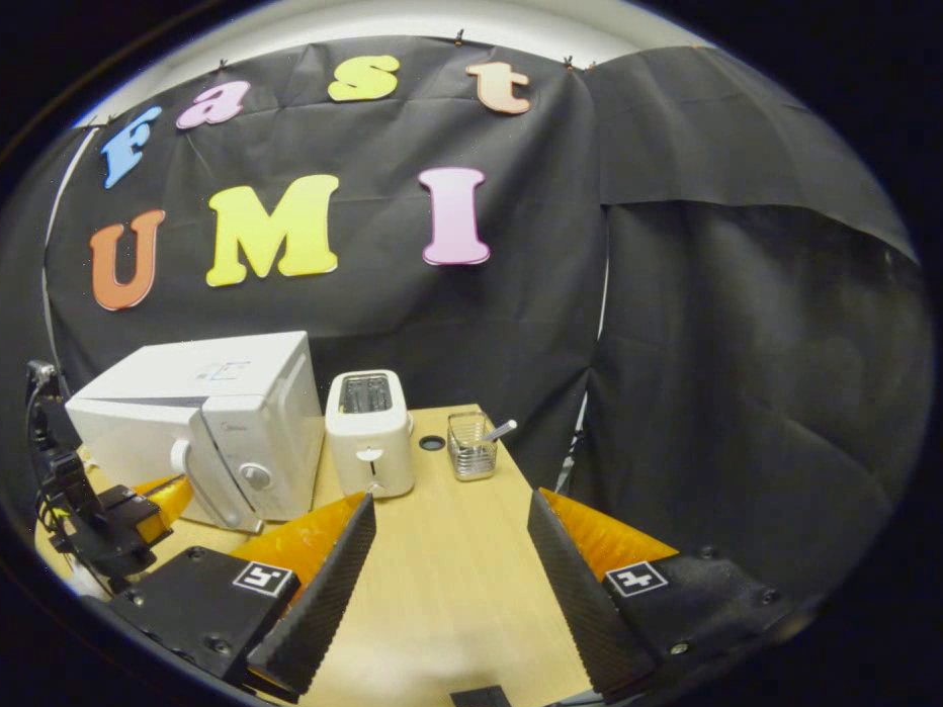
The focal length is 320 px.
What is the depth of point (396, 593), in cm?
31.0
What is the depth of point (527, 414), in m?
0.957
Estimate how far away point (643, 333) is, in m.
0.687
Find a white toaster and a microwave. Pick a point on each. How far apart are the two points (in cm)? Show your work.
White toaster: pixel (368, 418), depth ≈ 44.6 cm
Microwave: pixel (201, 411), depth ≈ 30.8 cm
Difference across the image ≈ 18.8 cm
Depth difference = 44.6 − 30.8 = 13.8 cm
Total distance = √(difference across the image² + depth difference²) = √(18.8² + 13.8²) = 23.3 cm
